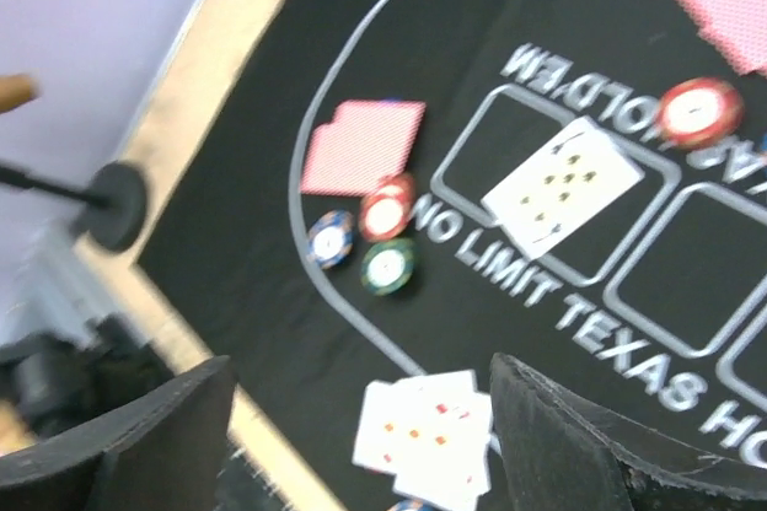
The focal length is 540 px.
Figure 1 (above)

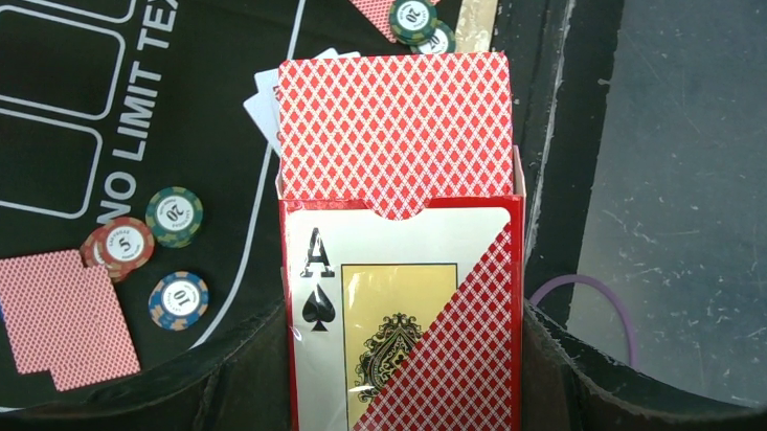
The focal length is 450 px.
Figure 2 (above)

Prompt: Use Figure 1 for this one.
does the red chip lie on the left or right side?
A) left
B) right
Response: B

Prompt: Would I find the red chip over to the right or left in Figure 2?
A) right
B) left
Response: B

